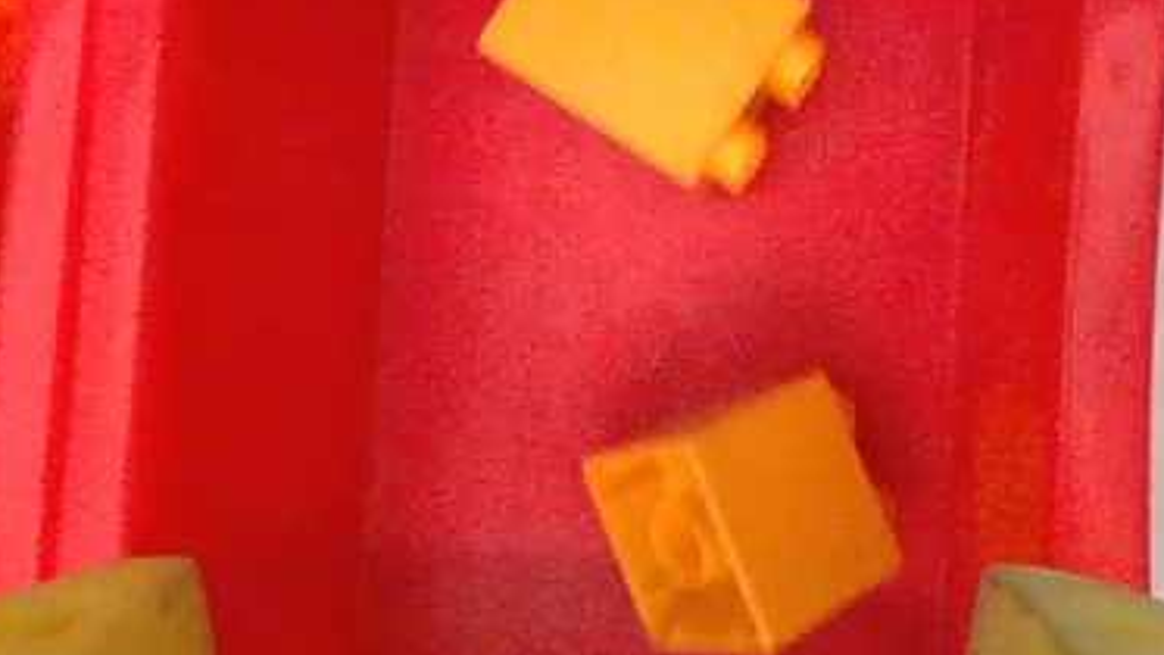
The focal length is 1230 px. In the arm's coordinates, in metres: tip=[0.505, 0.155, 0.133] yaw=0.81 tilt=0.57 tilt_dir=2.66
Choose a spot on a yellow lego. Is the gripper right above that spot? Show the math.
Yellow lego: pixel (631, 20)
Where the gripper would land: (688, 468)
Error right in the image ≈ -0.008 m
Error up in the image ≈ 0.063 m
Image right, in the arm's axes = (cos(yaw), sin(yaw)) = (cos(0.81), sin(0.81)) = (0.689, 0.724)
Image up, in the arm's axes = (-sin(yaw), cos(yaw)) = (-0.724, 0.689)
Move = error right × image right + error up × image up = -0.008 × (0.689, 0.724) + 0.063 × (-0.724, 0.689) = (-0.051, 0.038) m
Goal = tip + move = (0.505, 0.155) + (-0.051, 0.038) = (0.454, 0.193) m
Length of the move = √((-0.051)² + 0.038²) = 0.064 m
Lined up (within 0.02 m)? 0.064 ≥ 0.02, so no
